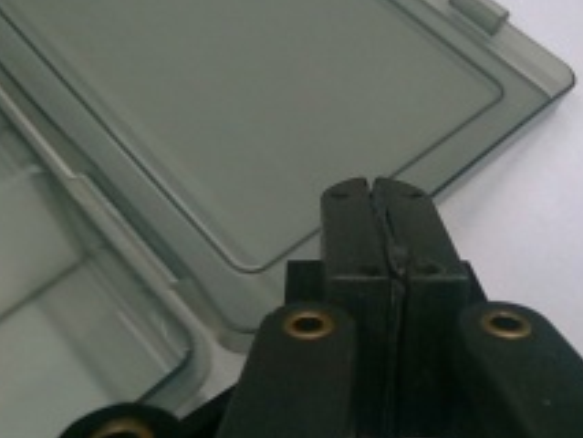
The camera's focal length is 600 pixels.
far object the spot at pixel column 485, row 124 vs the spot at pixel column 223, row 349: the spot at pixel column 485, row 124
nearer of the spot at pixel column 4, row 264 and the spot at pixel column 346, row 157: the spot at pixel column 4, row 264
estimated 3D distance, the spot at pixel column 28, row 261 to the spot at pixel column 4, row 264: 0.6 cm
